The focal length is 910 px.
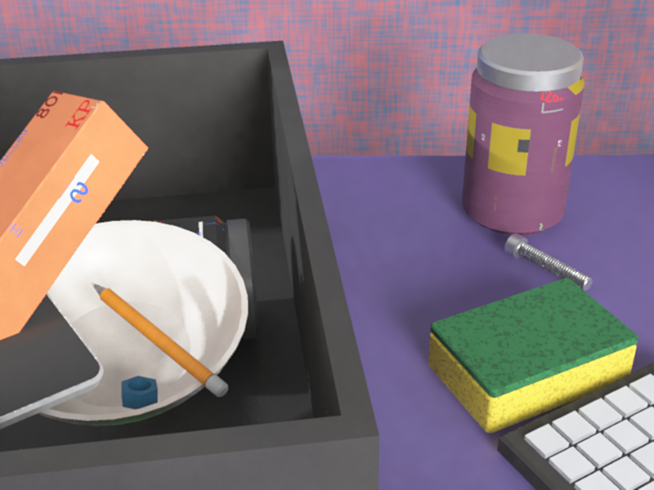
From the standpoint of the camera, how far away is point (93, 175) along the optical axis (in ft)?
1.451

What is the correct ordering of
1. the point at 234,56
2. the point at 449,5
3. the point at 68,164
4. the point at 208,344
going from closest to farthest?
the point at 68,164 < the point at 208,344 < the point at 234,56 < the point at 449,5

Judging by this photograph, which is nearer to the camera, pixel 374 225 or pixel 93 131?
pixel 93 131

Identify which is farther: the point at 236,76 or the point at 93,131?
the point at 236,76

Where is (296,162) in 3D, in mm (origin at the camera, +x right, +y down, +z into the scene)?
(-17, -47, 519)

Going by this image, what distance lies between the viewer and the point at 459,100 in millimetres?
959

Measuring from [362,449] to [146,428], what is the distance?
0.659 ft

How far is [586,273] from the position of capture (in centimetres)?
62.8

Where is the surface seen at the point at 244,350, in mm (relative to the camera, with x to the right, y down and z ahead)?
(-51, 65, 564)

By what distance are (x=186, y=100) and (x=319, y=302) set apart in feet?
1.021

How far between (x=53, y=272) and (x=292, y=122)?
18.8 centimetres

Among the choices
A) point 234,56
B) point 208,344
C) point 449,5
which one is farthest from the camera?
point 449,5

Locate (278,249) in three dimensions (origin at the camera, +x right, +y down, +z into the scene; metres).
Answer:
(-0.035, 0.003, 0.654)

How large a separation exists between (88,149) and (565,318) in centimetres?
28.7

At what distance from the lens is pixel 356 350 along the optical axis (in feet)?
1.262

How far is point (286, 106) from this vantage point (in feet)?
1.903

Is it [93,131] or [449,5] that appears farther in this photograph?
[449,5]

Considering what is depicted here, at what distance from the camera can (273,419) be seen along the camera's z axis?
0.515 meters

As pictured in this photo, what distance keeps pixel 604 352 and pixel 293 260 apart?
0.192 meters

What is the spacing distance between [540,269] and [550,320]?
0.105m

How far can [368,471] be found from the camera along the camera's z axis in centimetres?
35.5

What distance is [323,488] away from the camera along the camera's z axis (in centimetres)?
35.7

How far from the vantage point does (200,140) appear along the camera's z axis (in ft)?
2.280
